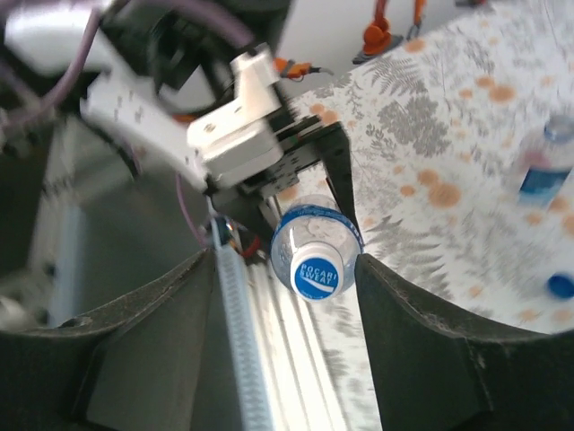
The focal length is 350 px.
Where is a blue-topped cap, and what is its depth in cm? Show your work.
Position in the image: (560, 283)
Endpoints: (560, 273), (560, 297)
Apparent size = 297 - 273 = 24 px
Real size ~ 3.0 cm
Depth = focal length * real size / apparent size = 350 * 3.0 / 24 = 43.8 cm
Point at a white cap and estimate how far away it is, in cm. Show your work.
Position in the image: (317, 262)
Endpoints: (317, 241), (317, 300)
Apparent size = 300 - 241 = 59 px
Real size ~ 3.3 cm
Depth = focal length * real size / apparent size = 350 * 3.3 / 59 = 19.6 cm
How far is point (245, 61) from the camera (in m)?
0.178
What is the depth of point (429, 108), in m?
0.636
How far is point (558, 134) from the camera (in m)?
0.375
